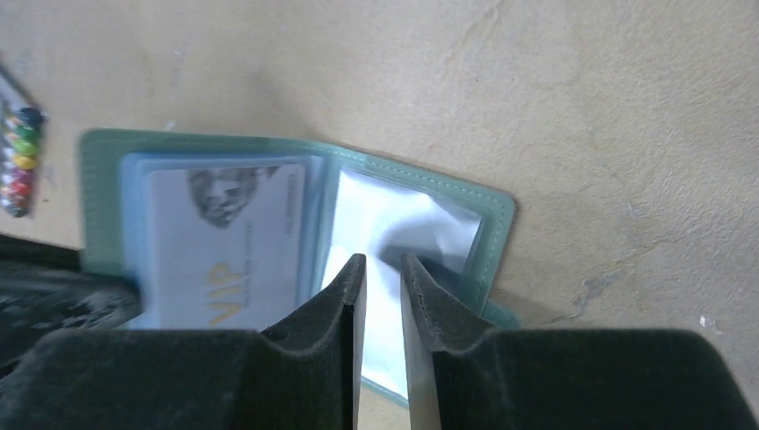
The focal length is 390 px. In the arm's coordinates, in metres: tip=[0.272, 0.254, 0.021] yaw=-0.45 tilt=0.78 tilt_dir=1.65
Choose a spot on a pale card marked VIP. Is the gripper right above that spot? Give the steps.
Pale card marked VIP: pixel (224, 235)
Where the gripper would land: (392, 254)
Error right in the picture ≈ -0.046 m
Error up in the picture ≈ 0.013 m
Picture right, in the arm's axes = (cos(yaw), sin(yaw)) = (cos(-0.45), sin(-0.45)) = (0.900, -0.435)
Picture up, in the arm's axes = (-sin(yaw), cos(yaw)) = (0.435, 0.900)
Move = error right × picture right + error up × picture up = -0.046 × (0.900, -0.435) + 0.013 × (0.435, 0.900) = (-0.036, 0.032) m
Goal = tip + move = (0.272, 0.254) + (-0.036, 0.032) = (0.236, 0.286) m
Distance to move = √((-0.036)² + 0.032²) = 0.048 m
Lined up (within 0.02 m)? 0.048 ≥ 0.02, so no
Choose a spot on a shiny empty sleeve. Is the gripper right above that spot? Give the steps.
Shiny empty sleeve: pixel (406, 225)
Where the gripper would land: (392, 254)
Error right in the picture ≈ 0.006 m
Error up in the picture ≈ 0.013 m
Picture right, in the arm's axes = (cos(yaw), sin(yaw)) = (cos(-0.45), sin(-0.45)) = (0.900, -0.435)
Picture up, in the arm's axes = (-sin(yaw), cos(yaw)) = (0.435, 0.900)
Move = error right × picture right + error up × picture up = 0.006 × (0.900, -0.435) + 0.013 × (0.435, 0.900) = (0.011, 0.009) m
Goal = tip + move = (0.272, 0.254) + (0.011, 0.009) = (0.283, 0.263) m
Distance to move = √(0.011² + 0.009²) = 0.014 m
Lined up (within 0.02 m)? 0.014 < 0.02, so yes
